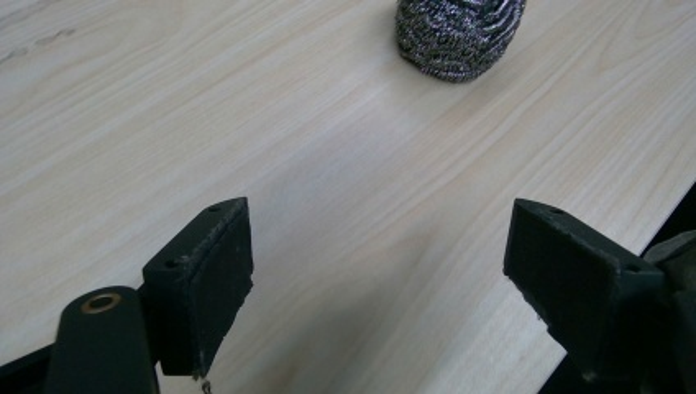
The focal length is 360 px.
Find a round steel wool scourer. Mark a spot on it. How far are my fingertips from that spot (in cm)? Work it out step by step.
Where the fingertips would meet: at (378, 220), depth ≈ 11.4 cm
Round steel wool scourer: at (455, 33), depth ≈ 15.7 cm
Ahead = object depth - fingertip depth = 15.7 - 11.4 = 4.3 cm
Right of the fingertips ≈ 3.8 cm
Down from the fingertips ≈ -8.0 cm
Total distance = sqrt(ahead^2 + right^2 + down^2) = sqrt(4.3^2 + 3.8^2 + (-8.0)^2) = 9.8 cm
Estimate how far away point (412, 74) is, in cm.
18.4
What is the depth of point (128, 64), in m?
0.18
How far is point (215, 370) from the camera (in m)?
0.13
